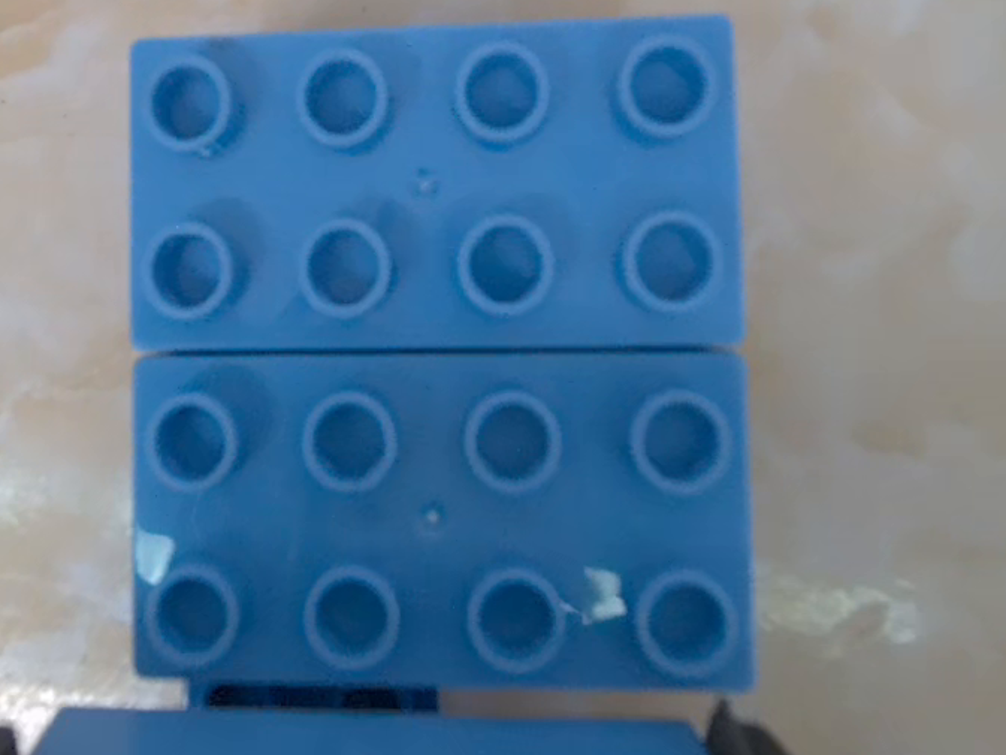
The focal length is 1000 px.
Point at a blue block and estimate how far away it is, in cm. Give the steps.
Location: (435, 516)
Endpoints: (135, 521), (751, 521)
Size in pixels = 751 − 135 = 616 px
Real size ≈ 6.2 cm
Distance from the camera = focal length × real size / size in pixels = 1000 × 6.2 / 616 = 10.1 cm
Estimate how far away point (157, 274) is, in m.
0.104
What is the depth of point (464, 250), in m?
0.101
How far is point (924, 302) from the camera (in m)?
0.137
